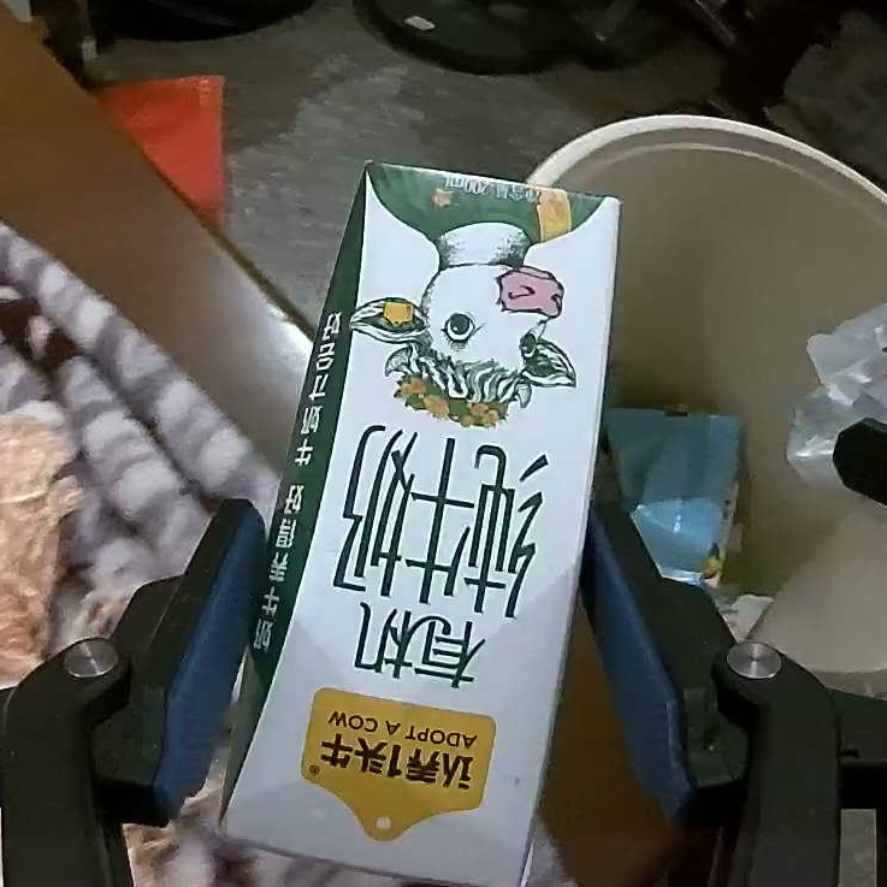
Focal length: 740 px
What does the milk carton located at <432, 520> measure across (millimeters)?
45 millimeters.
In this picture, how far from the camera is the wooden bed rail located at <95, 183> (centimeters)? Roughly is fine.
26 centimeters.
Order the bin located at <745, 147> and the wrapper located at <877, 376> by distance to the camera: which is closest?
The wrapper.
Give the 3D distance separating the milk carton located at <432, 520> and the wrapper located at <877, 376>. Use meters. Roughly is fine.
0.13 meters.
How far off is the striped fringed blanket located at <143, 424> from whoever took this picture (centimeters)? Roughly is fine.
19 centimeters.
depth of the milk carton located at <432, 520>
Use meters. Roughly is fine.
0.11 meters.
